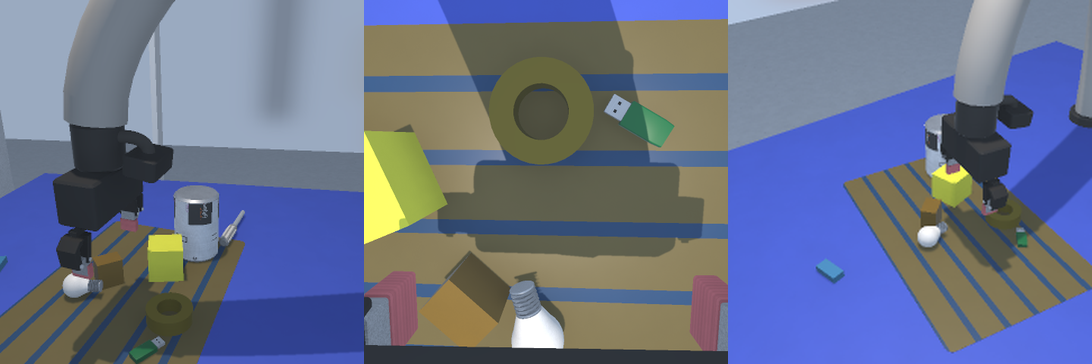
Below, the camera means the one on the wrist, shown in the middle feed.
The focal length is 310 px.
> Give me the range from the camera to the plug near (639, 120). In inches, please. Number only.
7.4
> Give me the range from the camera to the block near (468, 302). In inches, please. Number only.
6.9
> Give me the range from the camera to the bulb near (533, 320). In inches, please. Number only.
7.5
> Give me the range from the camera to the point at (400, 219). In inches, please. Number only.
6.3
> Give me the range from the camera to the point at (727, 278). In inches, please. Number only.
8.1
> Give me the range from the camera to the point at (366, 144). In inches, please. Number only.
6.1
